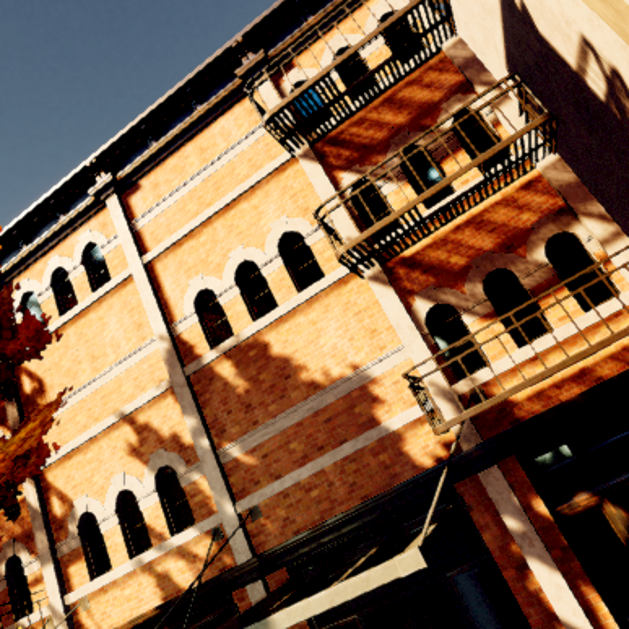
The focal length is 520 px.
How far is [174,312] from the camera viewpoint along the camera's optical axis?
9.83 metres

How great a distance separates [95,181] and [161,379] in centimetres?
480

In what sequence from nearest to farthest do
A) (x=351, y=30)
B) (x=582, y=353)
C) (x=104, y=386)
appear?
(x=582, y=353) → (x=351, y=30) → (x=104, y=386)

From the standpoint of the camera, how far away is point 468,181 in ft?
26.4

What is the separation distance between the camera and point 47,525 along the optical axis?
1011 centimetres

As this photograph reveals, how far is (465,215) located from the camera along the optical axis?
7993mm

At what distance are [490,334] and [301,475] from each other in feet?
11.8

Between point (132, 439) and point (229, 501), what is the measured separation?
7.94 ft

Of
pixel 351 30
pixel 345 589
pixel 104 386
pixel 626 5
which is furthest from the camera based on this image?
pixel 104 386

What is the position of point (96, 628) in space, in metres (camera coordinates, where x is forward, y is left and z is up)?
(9.41, 3.87, -5.51)

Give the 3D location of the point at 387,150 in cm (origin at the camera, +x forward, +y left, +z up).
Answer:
(865, -122, 278)

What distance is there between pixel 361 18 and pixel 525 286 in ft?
18.8

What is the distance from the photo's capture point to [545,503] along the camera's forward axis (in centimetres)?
716

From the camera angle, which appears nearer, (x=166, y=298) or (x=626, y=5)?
(x=626, y=5)

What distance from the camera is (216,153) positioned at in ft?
32.9

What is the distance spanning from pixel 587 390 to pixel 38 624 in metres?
10.4

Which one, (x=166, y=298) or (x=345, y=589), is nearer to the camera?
(x=345, y=589)

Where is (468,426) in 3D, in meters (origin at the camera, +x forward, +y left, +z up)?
(7.39, -2.13, -1.53)

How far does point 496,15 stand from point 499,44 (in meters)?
0.99

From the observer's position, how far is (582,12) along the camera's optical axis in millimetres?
7566

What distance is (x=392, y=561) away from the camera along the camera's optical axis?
4815mm

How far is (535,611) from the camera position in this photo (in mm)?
6917

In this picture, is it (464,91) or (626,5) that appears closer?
(626,5)
